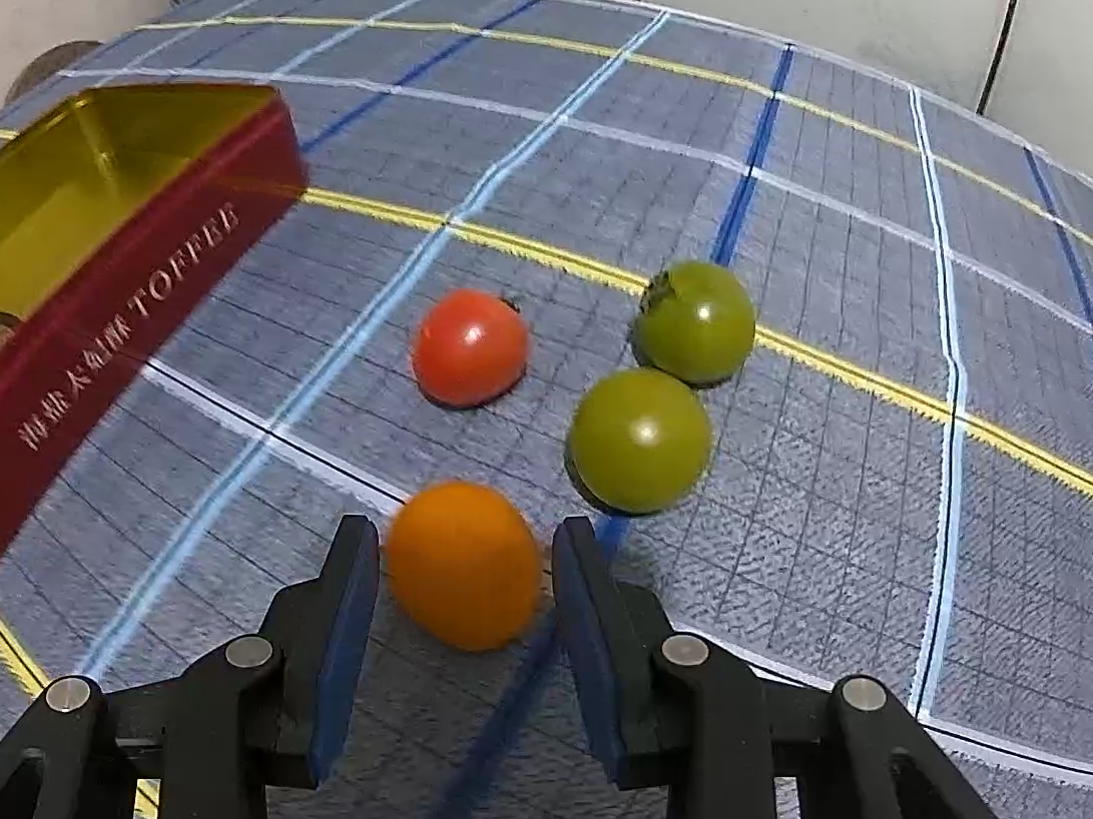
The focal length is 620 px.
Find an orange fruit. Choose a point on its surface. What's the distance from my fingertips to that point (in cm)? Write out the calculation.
Where the fingertips would meet: at (467, 545), depth ~ 12.9 cm
Orange fruit: at (458, 552), depth ~ 12.4 cm
Forward = object depth - fingertip depth = 12.4 - 12.9 = -0.5 cm
Right of the fingertips ~ -0.2 cm
Down from the fingertips ~ 0.0 cm
Straight-line distance = sqrt(forward**2 + right**2 + down**2) = sqrt((-0.5)**2 + (-0.2)**2 + 0.0**2) = 0.5 cm
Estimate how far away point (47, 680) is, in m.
0.134
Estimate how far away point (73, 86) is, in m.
0.448
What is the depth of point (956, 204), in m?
0.245
